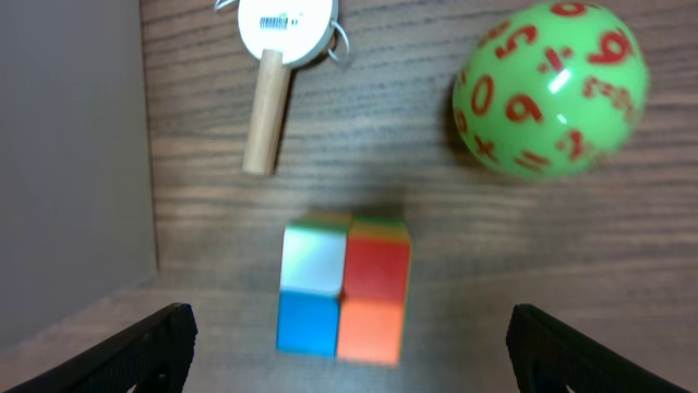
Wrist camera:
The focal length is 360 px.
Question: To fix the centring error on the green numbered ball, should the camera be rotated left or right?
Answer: right

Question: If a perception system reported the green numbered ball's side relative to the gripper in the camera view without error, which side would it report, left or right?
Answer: right

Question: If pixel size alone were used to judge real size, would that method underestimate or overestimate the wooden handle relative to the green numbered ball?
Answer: underestimate

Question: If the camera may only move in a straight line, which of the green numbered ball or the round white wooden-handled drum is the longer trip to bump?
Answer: the round white wooden-handled drum

